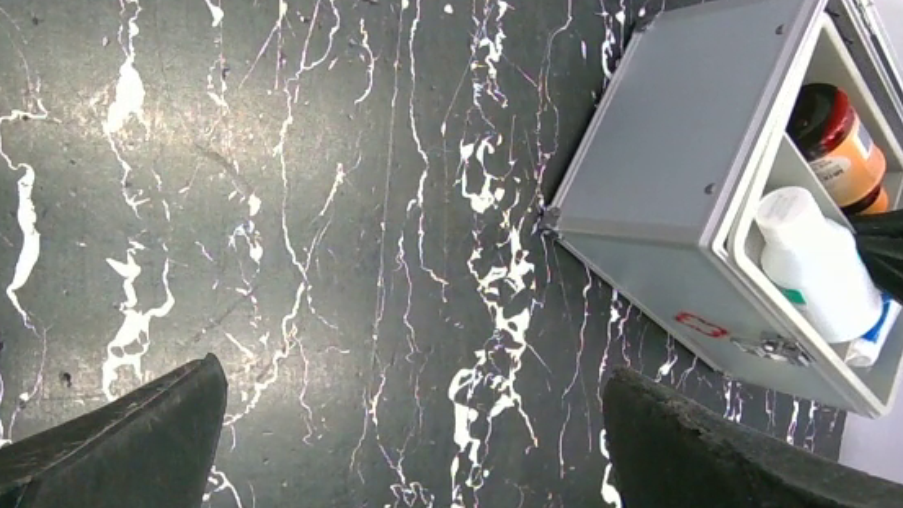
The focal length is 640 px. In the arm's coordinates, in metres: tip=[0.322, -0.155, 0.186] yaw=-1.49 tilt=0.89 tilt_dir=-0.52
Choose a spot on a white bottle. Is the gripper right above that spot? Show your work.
White bottle: pixel (812, 260)
Going straight down, the gripper lands at: (200, 280)
Error right in the image ≈ 0.278 m
Error up in the image ≈ 0.004 m
Image right, in the arm's axes = (cos(yaw), sin(yaw)) = (cos(-1.49), sin(-1.49)) = (0.081, -0.997)
Image up, in the arm's axes = (-sin(yaw), cos(yaw)) = (0.997, 0.081)
Move = error right · image right + error up · image up = 0.278 · (0.081, -0.997) + 0.004 · (0.997, 0.081) = (0.027, -0.277) m
New position = tip + move = (0.322, -0.155) + (0.027, -0.277) = (0.349, -0.432) m
Distance to move = √(0.027² + (-0.277)²) = 0.278 m
Lined up (within 0.02 m)? 0.278 ≥ 0.02, so no
